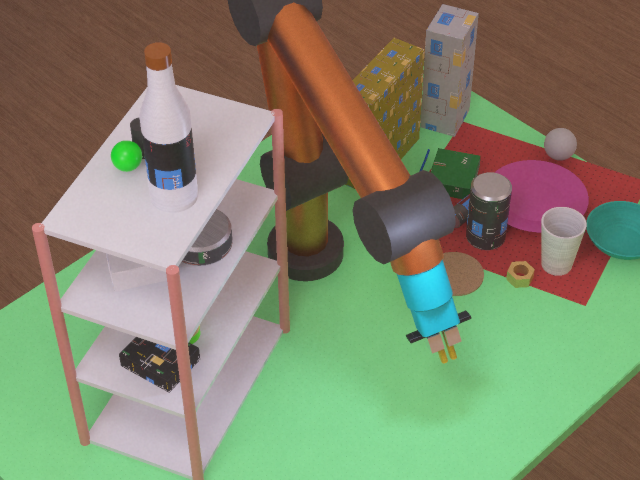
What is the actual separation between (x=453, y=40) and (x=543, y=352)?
0.556 metres

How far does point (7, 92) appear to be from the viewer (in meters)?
3.976

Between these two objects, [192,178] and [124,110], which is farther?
[124,110]

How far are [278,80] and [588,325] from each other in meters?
0.625

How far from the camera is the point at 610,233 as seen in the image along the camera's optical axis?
2306 mm

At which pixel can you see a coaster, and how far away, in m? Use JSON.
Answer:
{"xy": [463, 273], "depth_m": 2.246}

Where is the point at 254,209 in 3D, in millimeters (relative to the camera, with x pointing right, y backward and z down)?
(-91, -1929, -42)

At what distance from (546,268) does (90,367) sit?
76.8 centimetres

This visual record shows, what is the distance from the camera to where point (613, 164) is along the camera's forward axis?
375.4 centimetres

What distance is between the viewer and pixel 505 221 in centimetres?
225.0

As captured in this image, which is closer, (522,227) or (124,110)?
(522,227)

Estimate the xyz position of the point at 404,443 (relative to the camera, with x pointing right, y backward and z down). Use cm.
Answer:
(12.3, -202.2, 29.7)

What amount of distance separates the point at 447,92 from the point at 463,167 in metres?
0.138

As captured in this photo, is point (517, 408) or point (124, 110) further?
point (124, 110)

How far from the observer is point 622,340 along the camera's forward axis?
2.153m

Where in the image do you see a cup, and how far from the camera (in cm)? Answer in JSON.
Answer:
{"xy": [560, 239], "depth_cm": 217.2}

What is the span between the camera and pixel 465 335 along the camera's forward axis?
2162mm

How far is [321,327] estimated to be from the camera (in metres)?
2.175

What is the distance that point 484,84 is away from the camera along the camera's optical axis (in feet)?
13.083
